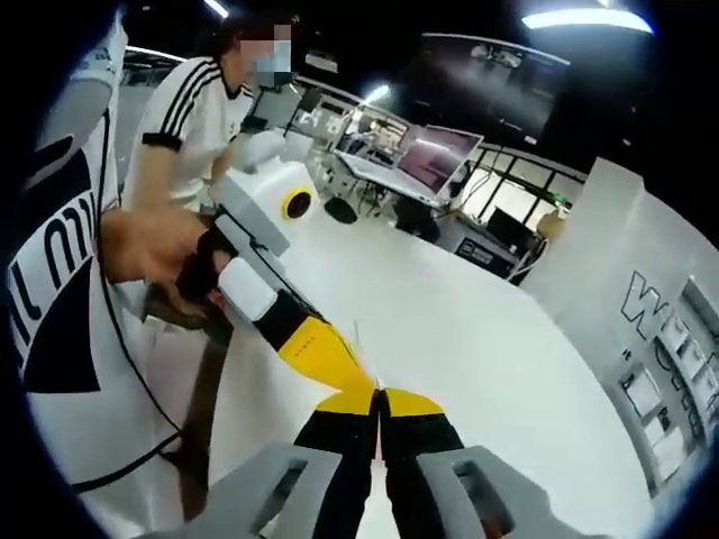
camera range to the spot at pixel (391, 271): 45.4 cm
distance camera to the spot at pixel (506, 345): 43.2 cm
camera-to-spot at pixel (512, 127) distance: 45.3 cm
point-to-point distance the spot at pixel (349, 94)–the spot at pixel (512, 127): 553.7 cm
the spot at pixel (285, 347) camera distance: 11.4 cm
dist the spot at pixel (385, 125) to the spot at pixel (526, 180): 331.5 cm
